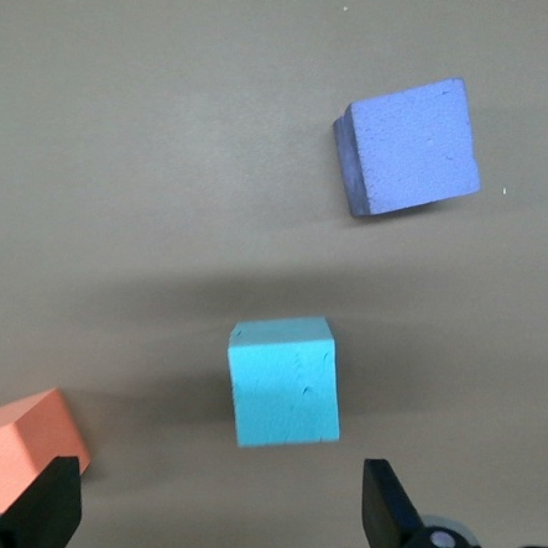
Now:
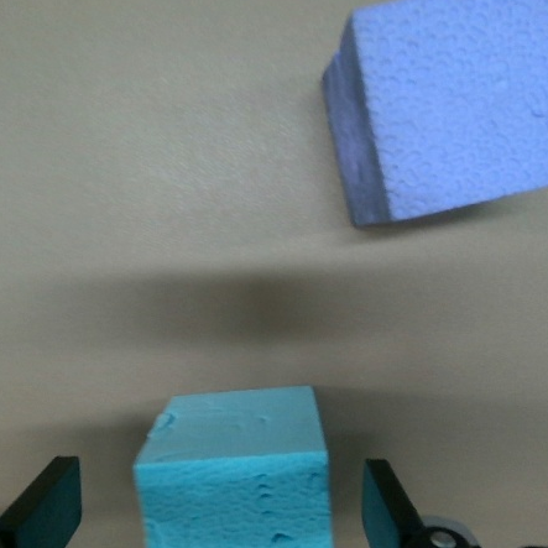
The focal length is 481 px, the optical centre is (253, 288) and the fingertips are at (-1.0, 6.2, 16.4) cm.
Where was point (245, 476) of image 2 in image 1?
[288, 354]
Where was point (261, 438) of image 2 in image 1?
[295, 337]
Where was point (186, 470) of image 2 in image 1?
[255, 351]
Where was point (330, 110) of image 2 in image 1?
[338, 145]
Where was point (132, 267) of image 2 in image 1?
[213, 241]
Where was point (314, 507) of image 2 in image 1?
[327, 371]
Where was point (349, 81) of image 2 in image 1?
[349, 134]
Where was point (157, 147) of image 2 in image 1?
[229, 166]
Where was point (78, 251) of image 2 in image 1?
[179, 231]
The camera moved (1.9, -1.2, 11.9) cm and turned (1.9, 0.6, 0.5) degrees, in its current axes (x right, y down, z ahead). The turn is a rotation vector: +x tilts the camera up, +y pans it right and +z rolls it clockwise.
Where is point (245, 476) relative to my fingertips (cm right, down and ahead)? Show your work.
Same point in image 1: (288, 354)
Lens distortion: small
Corrected for the turn = (288, 354) rotated by (-1.9, -0.6, -0.5) degrees = (284, 370)
Parallax in y = 370 - 476 = -106 px
Pixels from centre = 370 - 288 = 82 px
Depth = (focal length * move down - pixels from centre * move ahead) / parallax = (481 * (-1.2) - 82 * 11.9) / (-106) = (-577.2 - 975.8) / (-106) = -1553 / (-106) = 14.7 cm
Right of the camera = (x - centre x) * depth / focal length = (245 - 253) * 14.7 / 481 = -0.2 cm
Down from the camera = (y - centre y) * depth / focal length = (476 - 288) * 14.7 / 481 = 5.7 cm
From the fingertips = (right, down, depth) - fingertips = (-0.2, 5.7, 14.7) - (-1.0, 6.2, 16.4) = (0.8, -0.5, -1.7) cm
Between the fingers? yes
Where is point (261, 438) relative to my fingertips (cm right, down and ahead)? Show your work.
Same point in image 1: (295, 337)
Lens distortion: small
Corrected for the turn = (295, 337) rotated by (-1.9, -0.6, -0.5) degrees = (291, 353)
Parallax in y = 353 - 438 = -85 px
Pixels from centre = 353 - 288 = 65 px
Depth = (focal length * move down - pixels from centre * move ahead) / parallax = (481 * (-1.2) - 65 * 11.9) / (-85) = (-577.2 - 773.5) / (-85) = -1350.7 / (-85) = 15.9 cm
Right of the camera = (x - centre x) * depth / focal length = (261 - 253) * 15.9 / 481 = 0.3 cm
Down from the camera = (y - centre y) * depth / focal length = (438 - 288) * 15.9 / 481 = 5.0 cm
From the fingertips = (right, down, depth) - fingertips = (0.3, 5.0, 15.9) - (-1.0, 6.2, 16.4) = (1.3, -1.2, -0.5) cm
Between the fingers? maybe
